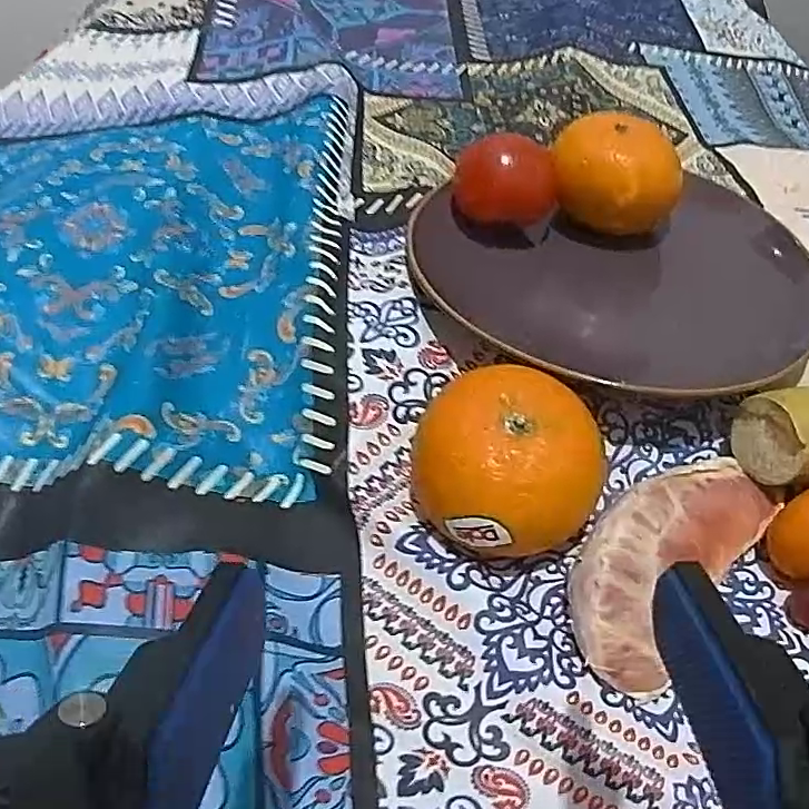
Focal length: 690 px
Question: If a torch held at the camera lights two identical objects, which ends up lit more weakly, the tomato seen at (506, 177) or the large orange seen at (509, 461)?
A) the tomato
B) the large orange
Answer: A

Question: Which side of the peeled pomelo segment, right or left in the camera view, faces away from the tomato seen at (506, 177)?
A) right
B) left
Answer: A

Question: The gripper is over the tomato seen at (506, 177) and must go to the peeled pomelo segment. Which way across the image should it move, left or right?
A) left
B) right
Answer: B

